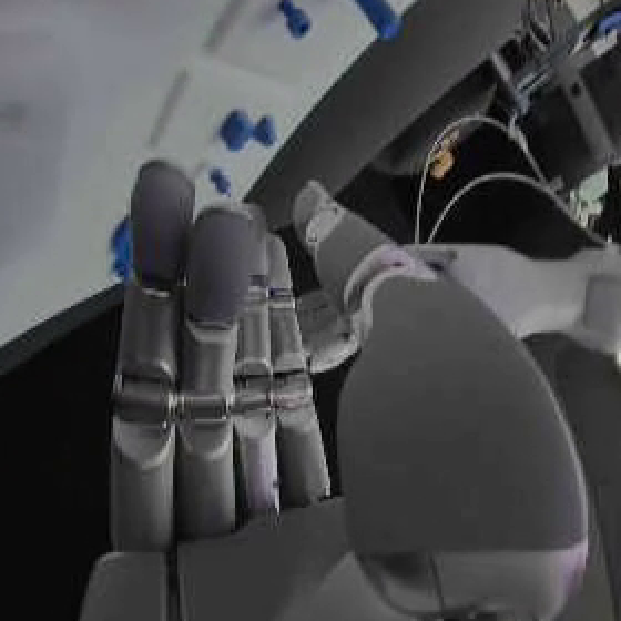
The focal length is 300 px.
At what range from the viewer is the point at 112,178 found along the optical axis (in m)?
0.173

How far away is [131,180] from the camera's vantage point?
19.3 centimetres

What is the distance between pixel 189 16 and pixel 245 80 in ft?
0.246

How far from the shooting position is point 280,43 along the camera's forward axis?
0.177 metres

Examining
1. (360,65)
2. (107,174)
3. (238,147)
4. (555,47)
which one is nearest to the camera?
(107,174)

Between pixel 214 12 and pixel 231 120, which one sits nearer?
pixel 214 12

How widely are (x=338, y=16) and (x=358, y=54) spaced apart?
0.240 feet

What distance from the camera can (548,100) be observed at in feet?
2.669

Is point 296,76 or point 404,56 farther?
point 404,56

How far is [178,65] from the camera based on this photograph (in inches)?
5.51

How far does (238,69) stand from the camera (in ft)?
0.576

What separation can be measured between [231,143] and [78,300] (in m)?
0.199

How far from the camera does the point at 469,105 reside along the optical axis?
1.077 meters

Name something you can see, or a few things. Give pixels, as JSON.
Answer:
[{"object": "board", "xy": [5, 131]}]

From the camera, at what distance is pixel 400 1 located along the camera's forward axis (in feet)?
0.654

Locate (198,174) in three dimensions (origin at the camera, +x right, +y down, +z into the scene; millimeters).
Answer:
(-102, -99, 252)

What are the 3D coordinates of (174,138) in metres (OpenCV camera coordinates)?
(-0.098, -0.098, 0.189)

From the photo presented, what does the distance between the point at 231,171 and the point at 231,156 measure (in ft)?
0.093
